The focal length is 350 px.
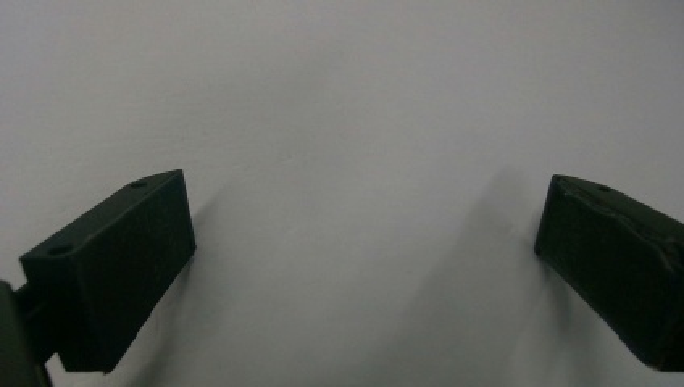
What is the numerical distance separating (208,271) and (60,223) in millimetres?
46

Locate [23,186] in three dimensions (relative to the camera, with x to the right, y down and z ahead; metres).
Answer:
(-0.095, -0.002, 0.103)

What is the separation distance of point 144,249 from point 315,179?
52 mm

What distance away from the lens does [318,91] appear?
0.120 m

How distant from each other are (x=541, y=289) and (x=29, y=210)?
0.483ft

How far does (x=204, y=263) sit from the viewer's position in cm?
9.6

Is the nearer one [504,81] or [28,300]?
[28,300]

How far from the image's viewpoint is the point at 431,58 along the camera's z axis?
0.127m

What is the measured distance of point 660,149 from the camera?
116 millimetres

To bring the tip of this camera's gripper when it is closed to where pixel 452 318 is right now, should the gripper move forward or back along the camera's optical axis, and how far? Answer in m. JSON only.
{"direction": "back", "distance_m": 0.019}

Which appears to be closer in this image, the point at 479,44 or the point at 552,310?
the point at 552,310

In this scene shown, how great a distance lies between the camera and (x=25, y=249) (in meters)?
0.095

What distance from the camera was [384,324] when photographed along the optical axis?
0.092 metres

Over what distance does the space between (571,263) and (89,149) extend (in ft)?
0.451

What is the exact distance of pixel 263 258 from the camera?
9.8 cm

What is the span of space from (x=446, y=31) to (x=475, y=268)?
9.0 centimetres

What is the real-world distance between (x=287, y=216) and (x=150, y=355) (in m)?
0.049

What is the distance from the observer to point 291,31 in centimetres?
13.1

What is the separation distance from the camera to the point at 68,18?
13.1cm

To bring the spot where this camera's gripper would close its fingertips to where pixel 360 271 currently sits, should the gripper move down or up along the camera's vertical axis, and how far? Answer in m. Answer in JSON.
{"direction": "down", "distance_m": 0.020}

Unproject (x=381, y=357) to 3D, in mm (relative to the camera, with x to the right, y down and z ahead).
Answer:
(10, 41, 89)

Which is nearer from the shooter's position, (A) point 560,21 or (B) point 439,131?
(B) point 439,131

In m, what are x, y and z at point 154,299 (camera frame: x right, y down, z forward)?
(-0.039, 0.022, 0.071)

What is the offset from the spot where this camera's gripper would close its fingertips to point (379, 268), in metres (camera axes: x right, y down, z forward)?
(0.001, 0.019, -0.014)

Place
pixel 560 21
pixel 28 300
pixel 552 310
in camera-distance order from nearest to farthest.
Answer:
pixel 28 300
pixel 552 310
pixel 560 21

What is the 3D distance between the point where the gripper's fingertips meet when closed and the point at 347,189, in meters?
0.010

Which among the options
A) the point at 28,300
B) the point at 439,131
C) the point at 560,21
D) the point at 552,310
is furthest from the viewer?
the point at 560,21
